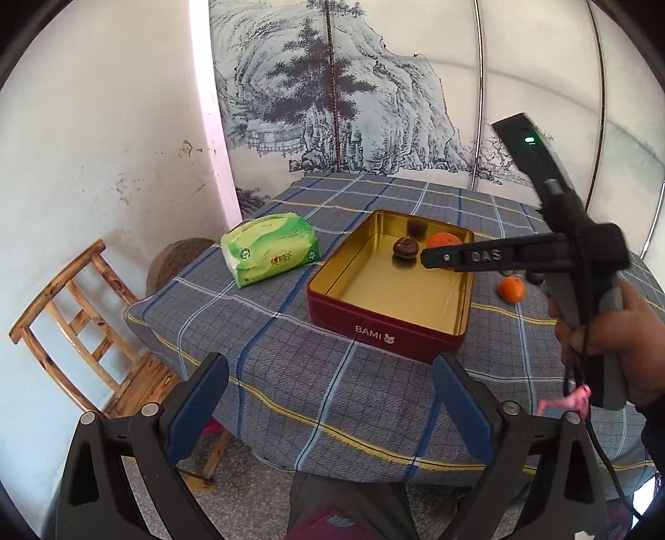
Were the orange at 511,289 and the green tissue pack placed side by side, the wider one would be the green tissue pack.
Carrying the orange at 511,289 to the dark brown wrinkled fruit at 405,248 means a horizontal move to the left in the frame.
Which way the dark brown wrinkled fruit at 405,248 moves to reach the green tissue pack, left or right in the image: left.
